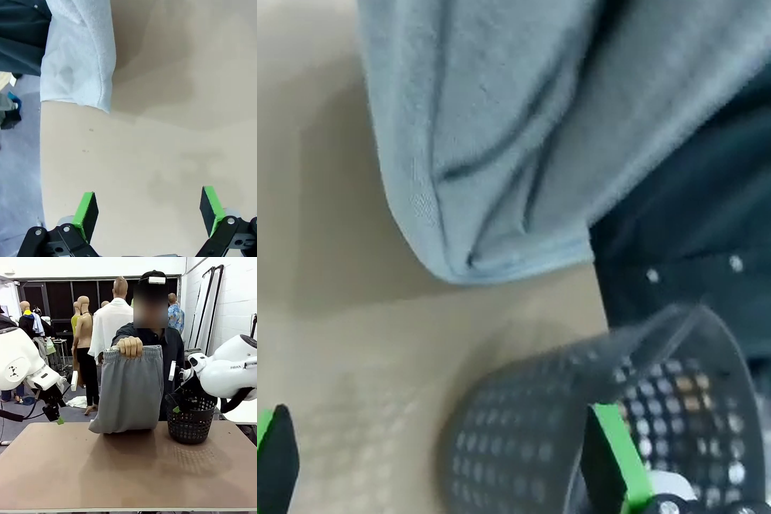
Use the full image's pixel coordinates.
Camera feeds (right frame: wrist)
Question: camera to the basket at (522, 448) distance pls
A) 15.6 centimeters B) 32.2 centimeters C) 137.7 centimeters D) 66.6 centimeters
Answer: B

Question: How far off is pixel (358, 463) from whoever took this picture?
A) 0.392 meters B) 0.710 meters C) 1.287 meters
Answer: A

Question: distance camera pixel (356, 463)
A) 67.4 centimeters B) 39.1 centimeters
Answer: B

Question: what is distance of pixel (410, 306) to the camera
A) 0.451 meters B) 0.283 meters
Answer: A

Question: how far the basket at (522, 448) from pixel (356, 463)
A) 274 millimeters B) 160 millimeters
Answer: B

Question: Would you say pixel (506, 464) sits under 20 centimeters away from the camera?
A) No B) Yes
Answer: A

